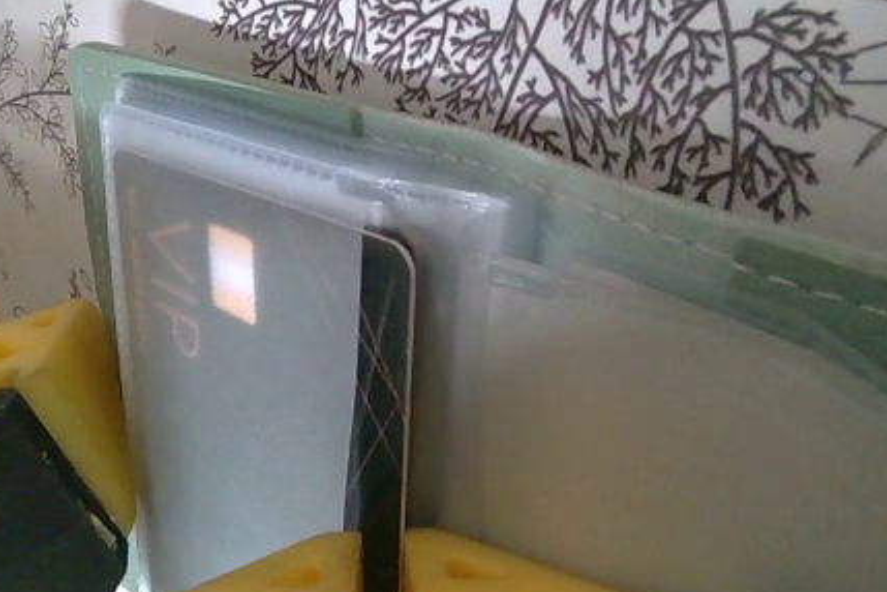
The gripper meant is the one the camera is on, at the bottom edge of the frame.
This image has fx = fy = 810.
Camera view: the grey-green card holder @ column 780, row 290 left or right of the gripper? right
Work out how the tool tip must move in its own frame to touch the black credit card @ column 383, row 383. right: 0.0 centimetres, up: 2.0 centimetres, forward: 0.8 centimetres
